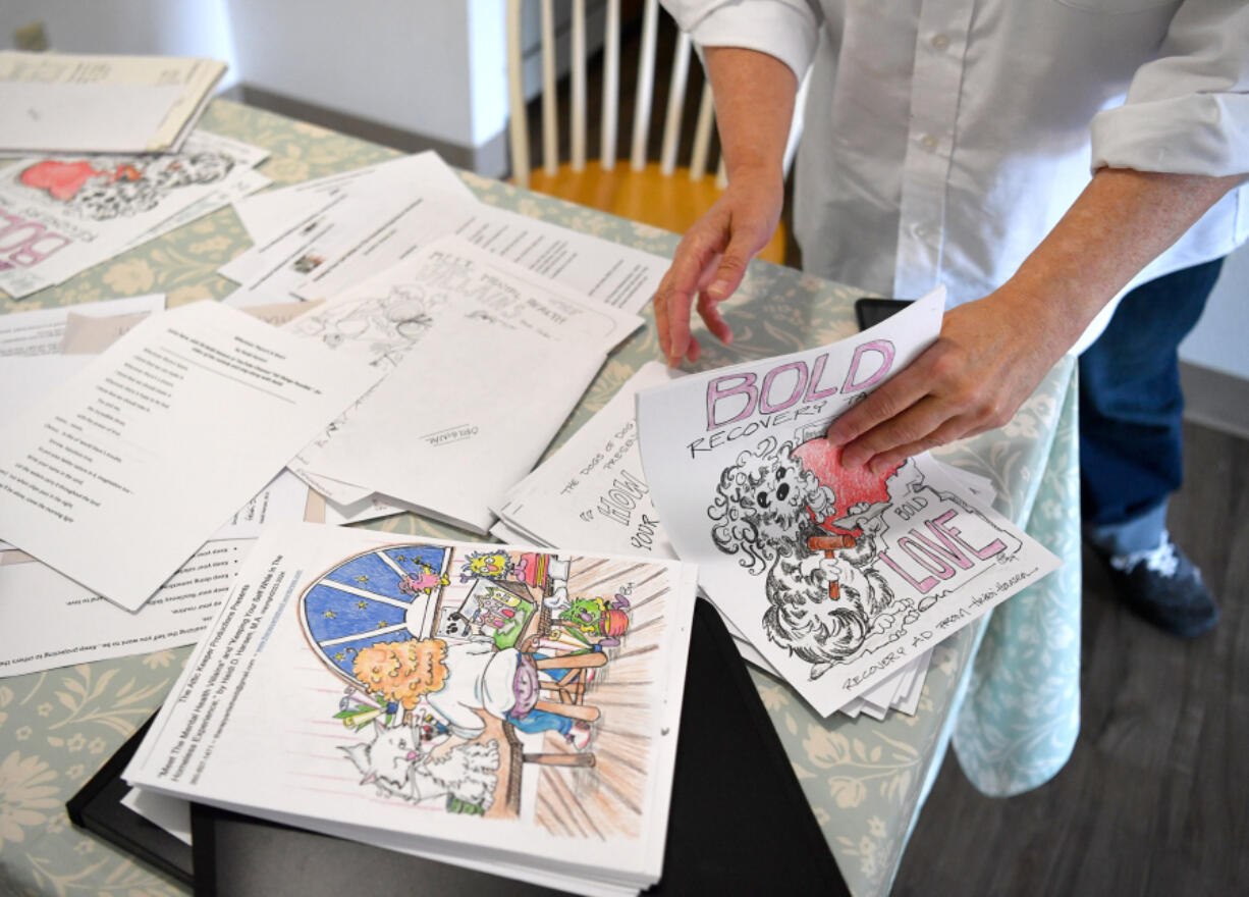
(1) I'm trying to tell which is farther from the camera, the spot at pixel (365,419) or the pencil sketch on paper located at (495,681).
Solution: The spot at pixel (365,419)
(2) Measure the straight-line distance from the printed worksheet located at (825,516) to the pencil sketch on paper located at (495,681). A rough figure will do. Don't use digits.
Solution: Twenty-six centimetres
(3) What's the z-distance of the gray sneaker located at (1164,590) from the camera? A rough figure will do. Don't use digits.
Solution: One hundred sixty-eight centimetres
